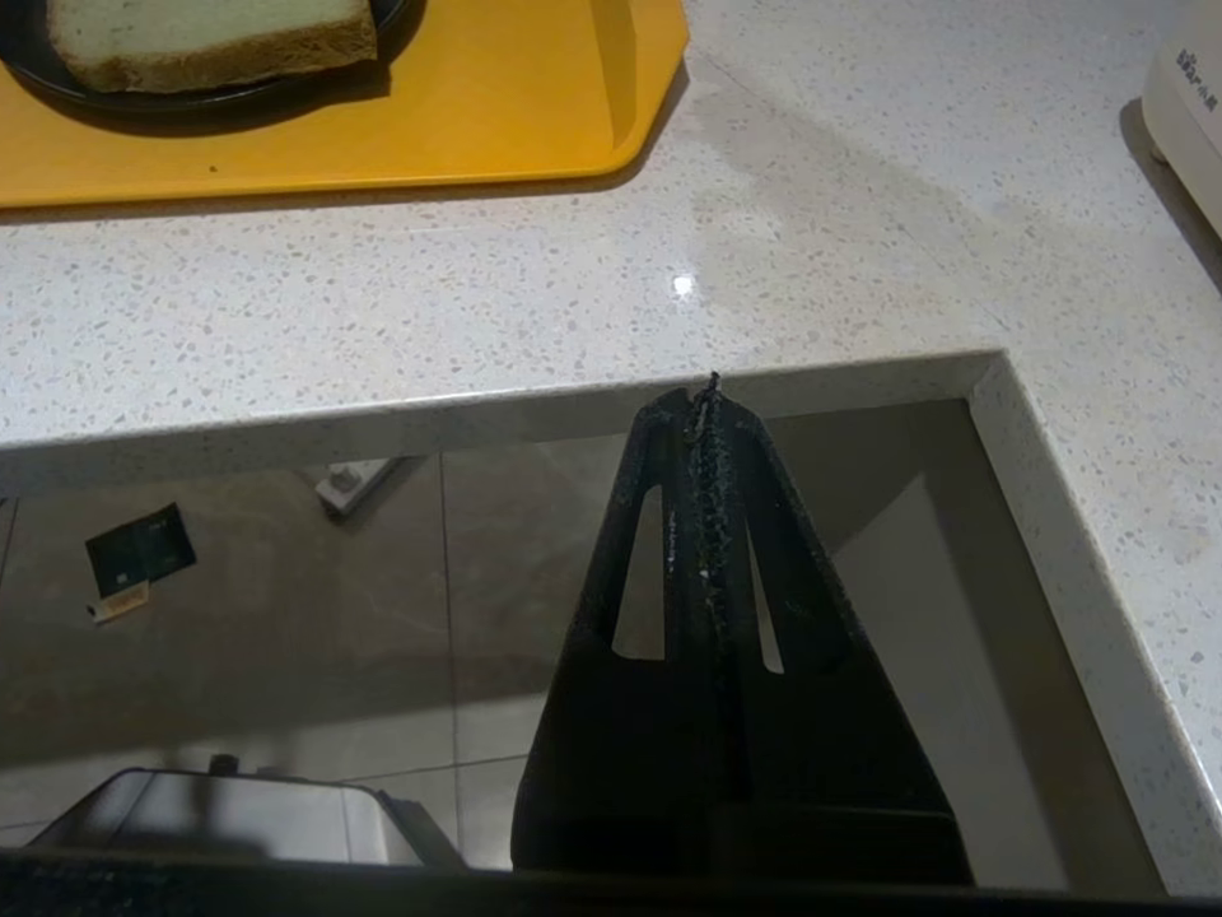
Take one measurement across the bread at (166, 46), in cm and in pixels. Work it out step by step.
Physical size ≈ 12.8 cm
Endpoints: (54, 46), (376, 46)
Size in the image = 376 − 54 = 322 px
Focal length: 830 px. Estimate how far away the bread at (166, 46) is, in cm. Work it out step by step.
Distance from the camera = focal length × physical size / size in the image = 830 × 12.8 / 322 = 33.0 cm
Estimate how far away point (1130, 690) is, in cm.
28.5
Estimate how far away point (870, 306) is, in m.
0.34
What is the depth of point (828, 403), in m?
0.34
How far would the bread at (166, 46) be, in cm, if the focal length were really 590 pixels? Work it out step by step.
Distance from the camera = focal length × physical size / size in the image = 590 × 12.8 / 322 = 23.5 cm
